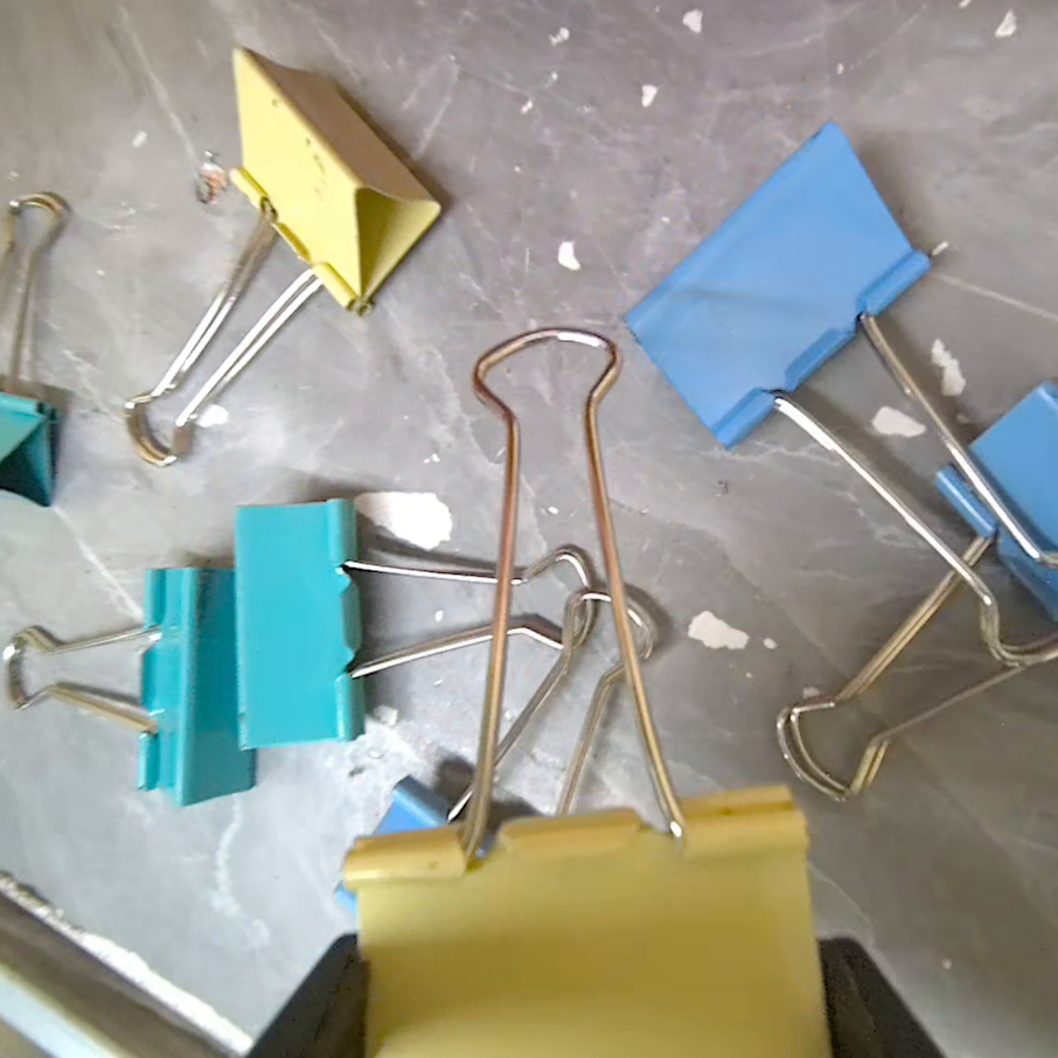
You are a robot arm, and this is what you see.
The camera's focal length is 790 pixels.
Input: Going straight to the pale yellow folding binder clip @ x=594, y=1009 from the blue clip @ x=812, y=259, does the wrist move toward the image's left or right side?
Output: left
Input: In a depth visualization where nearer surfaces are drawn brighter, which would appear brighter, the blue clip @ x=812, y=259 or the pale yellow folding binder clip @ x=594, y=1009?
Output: the pale yellow folding binder clip
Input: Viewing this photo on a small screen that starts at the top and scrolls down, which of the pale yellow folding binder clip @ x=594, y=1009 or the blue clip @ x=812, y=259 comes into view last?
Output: the pale yellow folding binder clip
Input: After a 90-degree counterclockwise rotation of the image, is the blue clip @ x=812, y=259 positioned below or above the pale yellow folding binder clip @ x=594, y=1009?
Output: above
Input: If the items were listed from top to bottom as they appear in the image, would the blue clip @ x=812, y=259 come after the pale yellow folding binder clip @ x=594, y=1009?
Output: no
